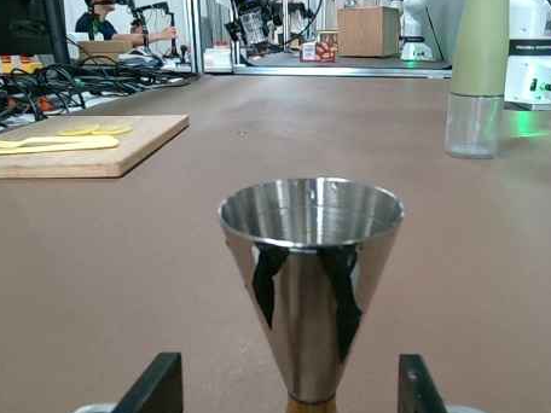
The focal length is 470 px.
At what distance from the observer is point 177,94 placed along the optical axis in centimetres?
131.0

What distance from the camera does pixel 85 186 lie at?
52.9 centimetres

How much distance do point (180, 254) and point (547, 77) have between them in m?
0.978

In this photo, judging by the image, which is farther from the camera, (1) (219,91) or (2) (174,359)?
(1) (219,91)

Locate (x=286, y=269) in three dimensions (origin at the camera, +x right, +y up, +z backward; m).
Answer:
(0.003, -0.014, -0.104)

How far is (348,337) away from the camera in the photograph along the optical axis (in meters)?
0.120

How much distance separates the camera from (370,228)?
0.399 ft

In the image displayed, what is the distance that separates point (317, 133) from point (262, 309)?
0.682 m

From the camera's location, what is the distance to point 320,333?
115 mm

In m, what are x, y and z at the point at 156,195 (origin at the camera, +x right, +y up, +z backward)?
(-0.122, 0.012, -0.496)

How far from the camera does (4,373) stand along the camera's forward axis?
245 millimetres

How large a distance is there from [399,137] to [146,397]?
684mm

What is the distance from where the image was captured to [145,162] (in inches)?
24.56

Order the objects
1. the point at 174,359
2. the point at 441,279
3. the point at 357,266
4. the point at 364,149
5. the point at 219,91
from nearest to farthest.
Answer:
the point at 357,266
the point at 174,359
the point at 441,279
the point at 364,149
the point at 219,91

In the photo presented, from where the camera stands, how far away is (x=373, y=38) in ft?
10.952

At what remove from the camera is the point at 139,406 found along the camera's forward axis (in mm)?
125

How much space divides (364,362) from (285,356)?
0.415ft

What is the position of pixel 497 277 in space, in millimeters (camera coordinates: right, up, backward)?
(154, -49, -312)

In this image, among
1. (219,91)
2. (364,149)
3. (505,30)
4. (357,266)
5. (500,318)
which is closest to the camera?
(357,266)

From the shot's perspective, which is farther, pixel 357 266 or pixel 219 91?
pixel 219 91

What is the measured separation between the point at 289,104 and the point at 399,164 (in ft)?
1.870

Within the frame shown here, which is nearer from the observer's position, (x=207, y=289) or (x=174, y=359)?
(x=174, y=359)

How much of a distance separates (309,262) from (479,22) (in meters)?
0.572
